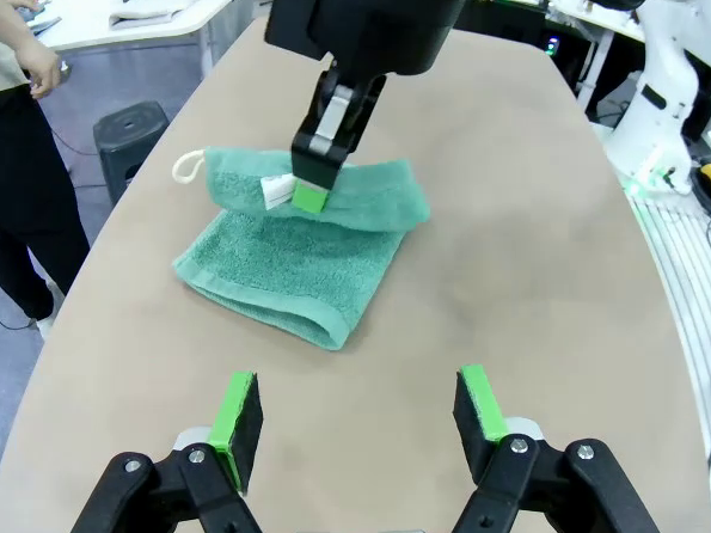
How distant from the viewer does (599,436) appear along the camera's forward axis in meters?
0.290

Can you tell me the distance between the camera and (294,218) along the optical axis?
40.5cm

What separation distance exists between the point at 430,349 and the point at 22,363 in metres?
1.517

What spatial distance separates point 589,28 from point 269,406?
2358 mm

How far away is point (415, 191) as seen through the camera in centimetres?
37.2

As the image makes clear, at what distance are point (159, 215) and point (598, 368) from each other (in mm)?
441

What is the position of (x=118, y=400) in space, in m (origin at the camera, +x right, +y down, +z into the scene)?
(-0.182, 0.103, 0.288)

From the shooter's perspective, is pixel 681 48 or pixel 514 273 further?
pixel 681 48

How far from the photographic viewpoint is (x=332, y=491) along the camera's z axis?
0.863 ft

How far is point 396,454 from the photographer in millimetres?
282

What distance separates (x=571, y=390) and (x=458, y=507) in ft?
0.450

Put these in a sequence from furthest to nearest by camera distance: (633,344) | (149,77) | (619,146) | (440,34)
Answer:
(149,77), (619,146), (633,344), (440,34)

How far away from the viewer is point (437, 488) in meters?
0.267

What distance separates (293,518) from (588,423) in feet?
0.774

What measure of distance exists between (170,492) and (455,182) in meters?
0.433

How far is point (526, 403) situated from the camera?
0.309 metres

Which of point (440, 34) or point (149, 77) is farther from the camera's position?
point (149, 77)

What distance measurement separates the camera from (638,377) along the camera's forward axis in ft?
1.061

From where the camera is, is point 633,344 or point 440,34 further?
point 633,344

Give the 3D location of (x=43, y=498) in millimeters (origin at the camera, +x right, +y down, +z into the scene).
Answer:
(-233, 173, 229)

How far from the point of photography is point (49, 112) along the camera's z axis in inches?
84.12

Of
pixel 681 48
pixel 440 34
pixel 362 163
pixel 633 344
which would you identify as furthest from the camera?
pixel 681 48

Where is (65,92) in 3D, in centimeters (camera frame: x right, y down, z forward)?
(-194.9, -117.0, 228.6)
